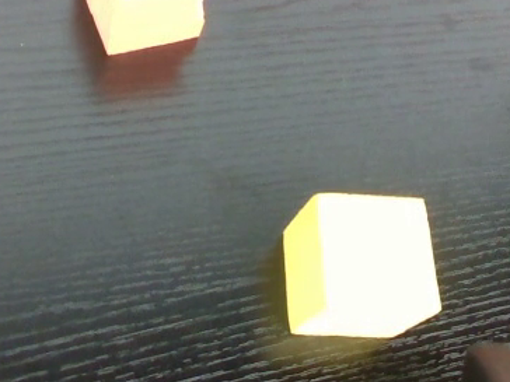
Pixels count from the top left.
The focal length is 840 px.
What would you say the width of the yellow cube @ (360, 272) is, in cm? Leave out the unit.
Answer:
4.9
